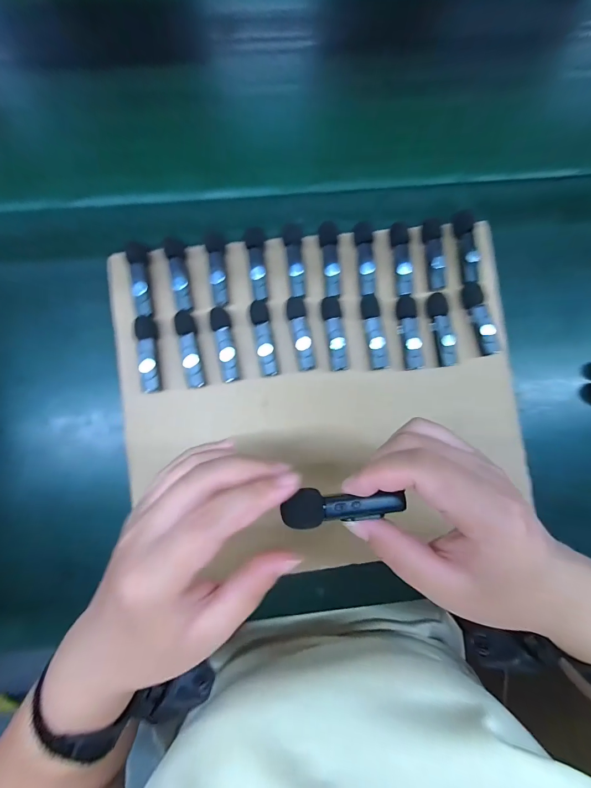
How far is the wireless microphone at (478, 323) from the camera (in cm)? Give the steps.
Opposite edges: (467, 282), (493, 354)
Actual size across the view ≈ 6.7 cm
Size in the image = √((493 − 467)² + (354 − 282)²) = 77 px
Focal length ≈ 330 px
Depth = focal length × actual size / size in the image = 330 × 6.7 / 77 = 28.7 cm
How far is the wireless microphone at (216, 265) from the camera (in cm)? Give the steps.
Opposite edges: (214, 232), (219, 307)
Actual size across the view ≈ 6.5 cm
Size in the image = √((219 − 214)² + (307 − 232)²) = 75 px
Depth = focal length × actual size / size in the image = 330 × 6.5 / 75 = 28.6 cm
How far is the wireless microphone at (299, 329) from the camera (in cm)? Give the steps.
Opposite edges: (293, 296), (308, 371)
Actual size across the view ≈ 6.6 cm
Size in the image = √((308 − 293)² + (371 − 296)²) = 76 px
Depth = focal length × actual size / size in the image = 330 × 6.6 / 76 = 28.7 cm
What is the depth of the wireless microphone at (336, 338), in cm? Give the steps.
Opposite edges: (328, 296), (340, 370)
Actual size across the view ≈ 6.5 cm
Size in the image = √((340 − 328)² + (370 − 296)²) = 75 px
Depth = focal length × actual size / size in the image = 330 × 6.5 / 75 = 28.6 cm
